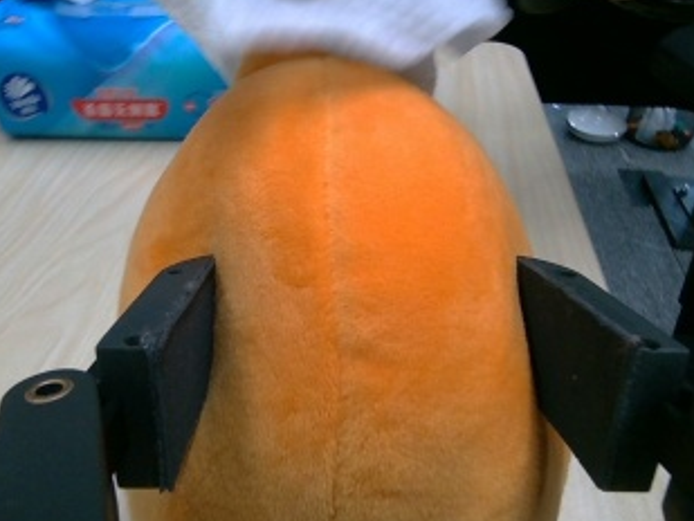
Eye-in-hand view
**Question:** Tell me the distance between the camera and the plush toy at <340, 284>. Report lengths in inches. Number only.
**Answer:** 3.2

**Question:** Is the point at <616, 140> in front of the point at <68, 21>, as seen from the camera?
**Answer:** no

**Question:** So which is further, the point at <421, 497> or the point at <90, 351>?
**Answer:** point at <90, 351>

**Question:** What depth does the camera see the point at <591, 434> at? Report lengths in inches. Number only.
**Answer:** 2.9

